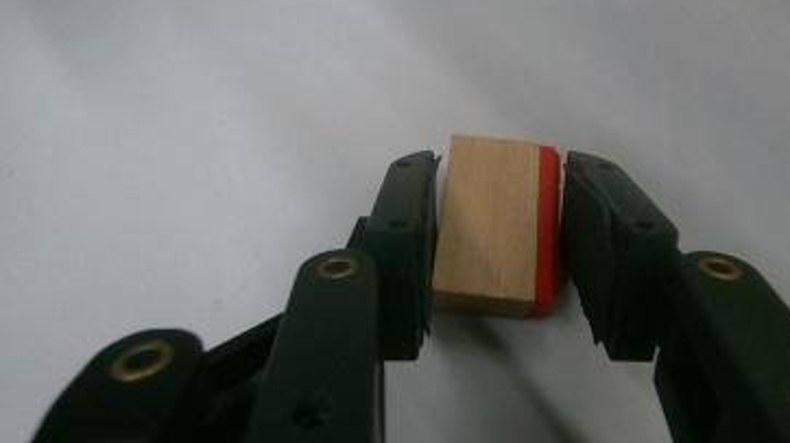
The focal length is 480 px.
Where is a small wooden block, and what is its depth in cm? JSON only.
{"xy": [496, 271], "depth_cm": 8.1}
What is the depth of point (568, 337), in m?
0.098
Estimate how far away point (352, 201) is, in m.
0.112
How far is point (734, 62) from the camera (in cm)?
13.4
